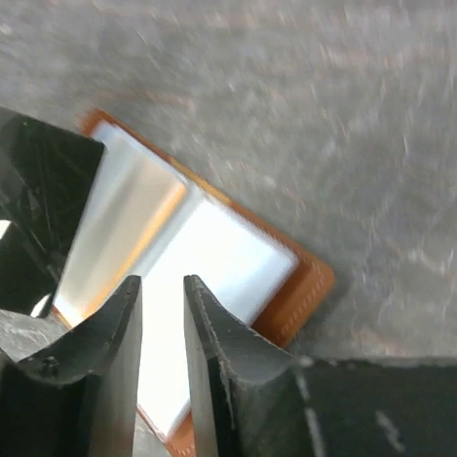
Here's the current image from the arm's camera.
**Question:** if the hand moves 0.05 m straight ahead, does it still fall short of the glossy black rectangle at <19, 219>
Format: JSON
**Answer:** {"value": false}

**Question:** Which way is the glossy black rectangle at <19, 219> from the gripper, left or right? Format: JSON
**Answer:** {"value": "left"}

